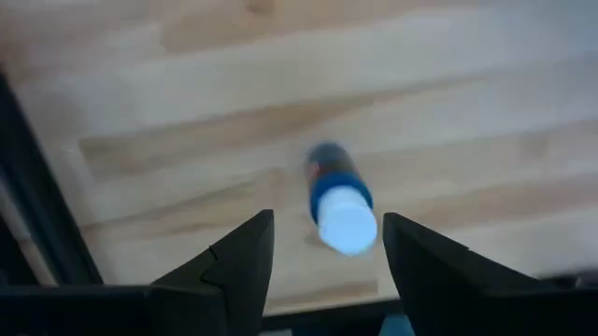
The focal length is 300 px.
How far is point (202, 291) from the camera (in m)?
0.053
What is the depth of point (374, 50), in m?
0.208
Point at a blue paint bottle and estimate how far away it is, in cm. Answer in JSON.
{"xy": [341, 203], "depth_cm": 14.1}
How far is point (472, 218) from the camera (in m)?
0.250
